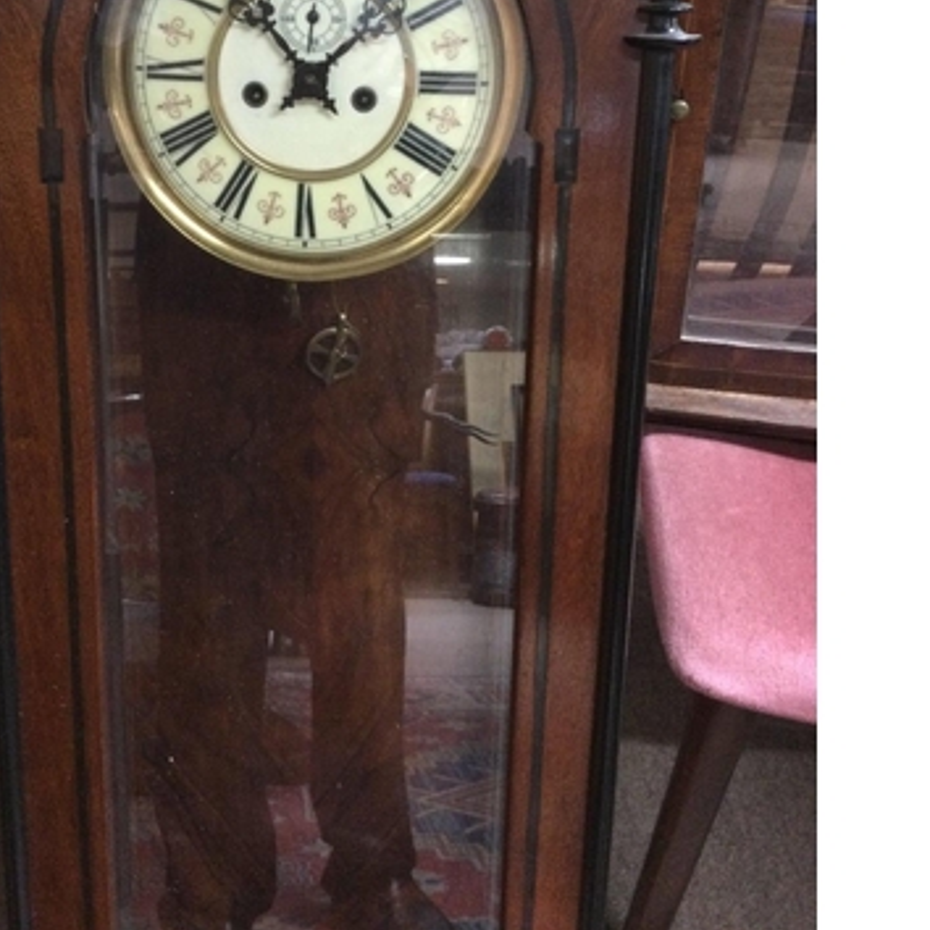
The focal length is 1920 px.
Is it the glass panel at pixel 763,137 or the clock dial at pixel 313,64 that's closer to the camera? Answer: the clock dial
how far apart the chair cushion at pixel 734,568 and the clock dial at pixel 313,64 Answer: approx. 40.3 centimetres
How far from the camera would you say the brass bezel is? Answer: approx. 87.5 centimetres
